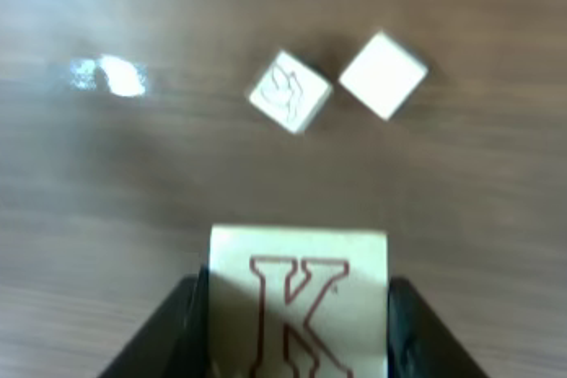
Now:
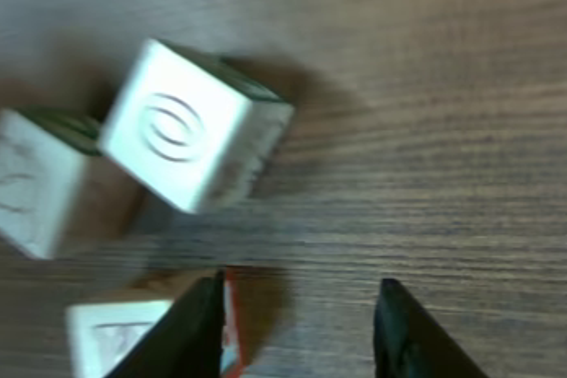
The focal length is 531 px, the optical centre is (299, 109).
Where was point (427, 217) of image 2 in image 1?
[479, 139]
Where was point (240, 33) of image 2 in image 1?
[396, 33]
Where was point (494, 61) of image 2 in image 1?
[523, 72]
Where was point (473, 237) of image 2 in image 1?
[499, 151]
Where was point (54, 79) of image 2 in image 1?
[274, 36]
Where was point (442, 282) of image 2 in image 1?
[481, 170]
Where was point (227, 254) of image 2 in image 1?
[370, 147]
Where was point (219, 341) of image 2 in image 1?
on the gripper
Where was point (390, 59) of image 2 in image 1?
[474, 62]
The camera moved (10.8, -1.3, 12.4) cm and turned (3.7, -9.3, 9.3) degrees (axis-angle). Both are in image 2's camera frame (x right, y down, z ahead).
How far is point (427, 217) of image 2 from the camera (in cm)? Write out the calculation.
Match in image 1: (479, 139)
Lens distortion: small
Without the rotation = (479, 139) rotated by (-3.7, 9.3, -9.3) degrees = (588, 138)
Disparity in x = 588 - 427 = 161 px
Pixels from centre = 588 - 299 = 289 px
Depth = (focal length · move right - pixels from centre · move ahead) / disparity = (531 · 10.8 - 289 · 12.4) / 161 = (5734.8 - 3583.6) / 161 = 2151.2 / 161 = 13.4 cm
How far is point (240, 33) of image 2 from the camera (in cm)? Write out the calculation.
Match in image 1: (396, 33)
Lens distortion: small
Without the rotation = (396, 33) rotated by (-3.7, 9.3, -9.3) degrees = (476, 43)
Disparity in x = 476 - 240 = 236 px
Pixels from centre = 476 - 299 = 177 px
Depth = (focal length · move right - pixels from centre · move ahead) / disparity = (531 · 10.8 - 177 · 12.4) / 236 = (5734.8 - 2194.8) / 236 = 3540 / 236 = 15.0 cm
